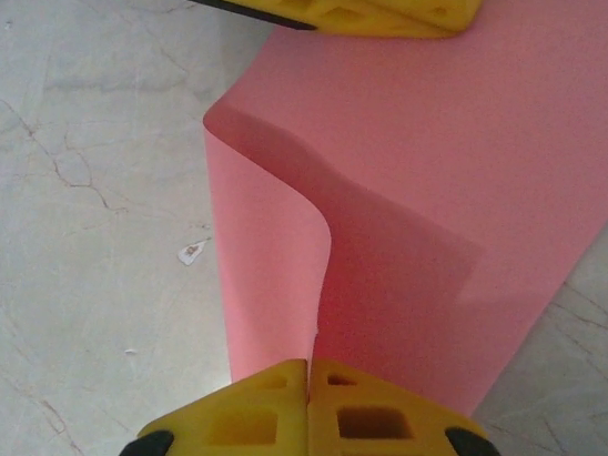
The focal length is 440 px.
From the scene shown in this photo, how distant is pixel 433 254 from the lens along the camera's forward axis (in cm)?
10.0

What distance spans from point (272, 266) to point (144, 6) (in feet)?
0.341

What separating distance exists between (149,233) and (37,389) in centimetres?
6.6

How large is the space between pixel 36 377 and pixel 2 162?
0.082m

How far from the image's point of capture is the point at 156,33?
144 millimetres

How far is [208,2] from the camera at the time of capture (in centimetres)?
9.7

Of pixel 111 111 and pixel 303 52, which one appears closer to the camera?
pixel 303 52

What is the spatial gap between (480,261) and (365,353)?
34mm

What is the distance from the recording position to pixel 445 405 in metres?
0.095

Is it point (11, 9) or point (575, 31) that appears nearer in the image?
point (575, 31)

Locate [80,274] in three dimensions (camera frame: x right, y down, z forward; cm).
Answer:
(-7.3, 1.5, 14.1)

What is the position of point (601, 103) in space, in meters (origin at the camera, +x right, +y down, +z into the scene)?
(0.063, -0.026, 0.092)

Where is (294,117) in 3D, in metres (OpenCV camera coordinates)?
(-0.003, -0.030, 0.118)

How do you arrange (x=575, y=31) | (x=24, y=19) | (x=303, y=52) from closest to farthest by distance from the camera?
(x=575, y=31) → (x=303, y=52) → (x=24, y=19)

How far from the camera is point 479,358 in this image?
0.308ft

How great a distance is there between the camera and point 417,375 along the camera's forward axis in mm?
98

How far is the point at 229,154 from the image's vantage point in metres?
0.126

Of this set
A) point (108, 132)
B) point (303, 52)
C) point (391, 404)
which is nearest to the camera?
point (391, 404)

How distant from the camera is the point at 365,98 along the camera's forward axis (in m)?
0.111

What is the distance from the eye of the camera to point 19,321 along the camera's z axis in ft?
0.490

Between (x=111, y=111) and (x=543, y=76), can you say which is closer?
(x=543, y=76)

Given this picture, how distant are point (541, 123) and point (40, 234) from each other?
0.516 feet

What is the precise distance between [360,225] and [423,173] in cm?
1.9
